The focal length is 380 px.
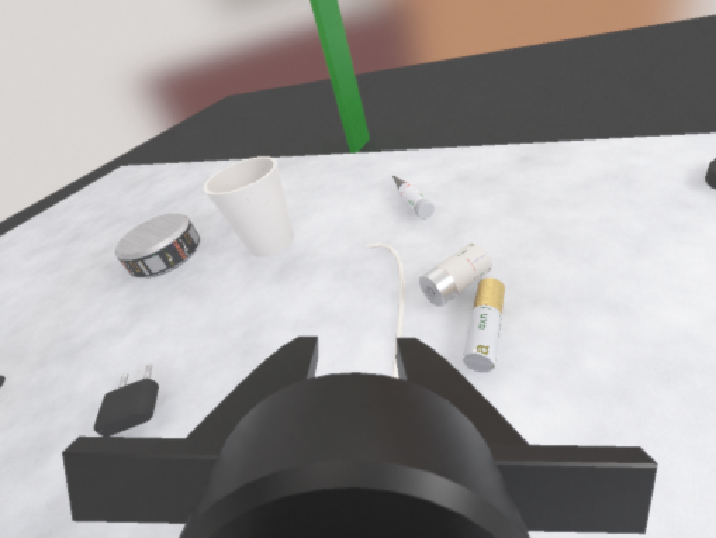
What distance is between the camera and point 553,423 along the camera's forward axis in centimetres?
20.3

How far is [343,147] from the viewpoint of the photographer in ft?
9.212

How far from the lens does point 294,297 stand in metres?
0.328

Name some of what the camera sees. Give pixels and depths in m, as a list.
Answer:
- battery [484,326]: 0.236 m
- marker [414,199]: 0.371 m
- plug [127,404]: 0.258 m
- can [158,245]: 0.390 m

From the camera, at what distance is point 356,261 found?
34.6cm

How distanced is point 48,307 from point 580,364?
0.509 m

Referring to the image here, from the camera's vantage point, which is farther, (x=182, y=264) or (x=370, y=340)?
(x=182, y=264)

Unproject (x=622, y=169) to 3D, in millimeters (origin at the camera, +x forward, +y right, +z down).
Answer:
(355, 250, -95)

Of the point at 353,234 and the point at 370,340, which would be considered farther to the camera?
the point at 353,234

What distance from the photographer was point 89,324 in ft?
1.216

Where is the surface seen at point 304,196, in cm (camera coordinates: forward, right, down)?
(47.2, -6.9, -9.4)

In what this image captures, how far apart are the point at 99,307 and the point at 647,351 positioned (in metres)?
0.466

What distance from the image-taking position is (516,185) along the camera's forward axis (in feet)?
1.239

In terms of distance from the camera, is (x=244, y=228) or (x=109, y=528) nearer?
(x=109, y=528)

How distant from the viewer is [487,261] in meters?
0.279

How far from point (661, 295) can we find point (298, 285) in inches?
10.41

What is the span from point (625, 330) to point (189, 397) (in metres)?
0.289

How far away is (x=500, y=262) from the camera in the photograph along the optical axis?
30.1cm
